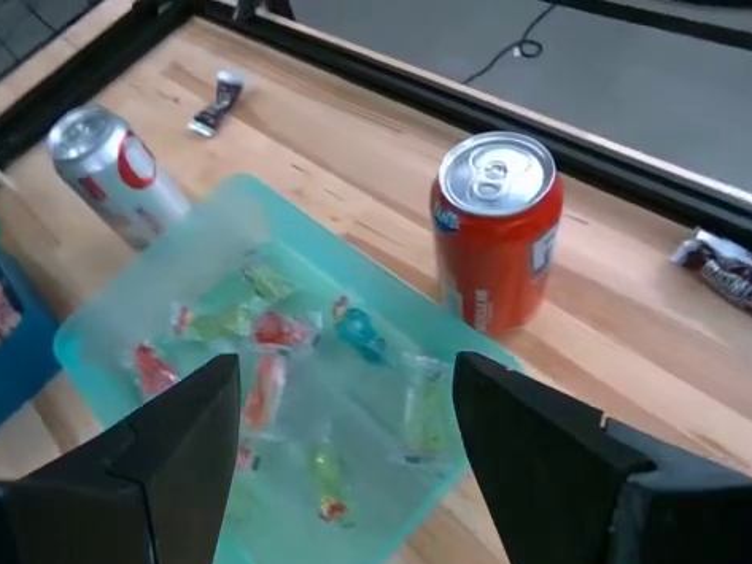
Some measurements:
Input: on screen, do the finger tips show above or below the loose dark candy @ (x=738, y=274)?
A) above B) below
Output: B) below
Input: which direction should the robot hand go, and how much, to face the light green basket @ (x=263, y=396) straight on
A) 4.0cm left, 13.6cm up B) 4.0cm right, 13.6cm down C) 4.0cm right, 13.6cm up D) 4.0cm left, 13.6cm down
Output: D) 4.0cm left, 13.6cm down
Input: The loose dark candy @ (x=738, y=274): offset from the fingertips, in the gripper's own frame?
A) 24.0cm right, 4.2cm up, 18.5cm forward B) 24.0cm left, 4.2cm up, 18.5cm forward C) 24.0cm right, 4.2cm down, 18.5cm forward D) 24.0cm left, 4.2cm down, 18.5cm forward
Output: C) 24.0cm right, 4.2cm down, 18.5cm forward
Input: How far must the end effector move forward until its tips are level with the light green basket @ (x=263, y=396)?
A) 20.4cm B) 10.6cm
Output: A) 20.4cm
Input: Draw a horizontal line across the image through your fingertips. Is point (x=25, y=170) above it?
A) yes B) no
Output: A) yes
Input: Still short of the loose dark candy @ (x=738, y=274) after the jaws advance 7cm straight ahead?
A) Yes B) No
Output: A) Yes
